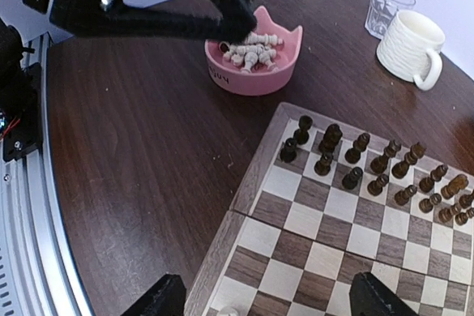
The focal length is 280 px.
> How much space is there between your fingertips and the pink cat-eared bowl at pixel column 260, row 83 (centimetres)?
About 27.4 cm from the pink cat-eared bowl at pixel column 260, row 83.
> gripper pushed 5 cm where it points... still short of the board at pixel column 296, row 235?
yes
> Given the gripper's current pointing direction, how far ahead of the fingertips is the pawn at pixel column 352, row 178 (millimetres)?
153 mm.
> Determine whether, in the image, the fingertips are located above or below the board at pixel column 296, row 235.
The fingertips appear below the board at pixel column 296, row 235 in the image.
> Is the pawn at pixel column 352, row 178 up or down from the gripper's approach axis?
For pointing at the pawn at pixel column 352, row 178, the required vertical shift in the gripper's frame is down.
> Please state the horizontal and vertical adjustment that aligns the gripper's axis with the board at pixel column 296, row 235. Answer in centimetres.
To center the board at pixel column 296, row 235 on the tool axis, the gripper moves 2.7 cm right and 8.2 cm down.
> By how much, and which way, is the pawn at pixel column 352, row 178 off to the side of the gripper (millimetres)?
82 mm right, roughly.
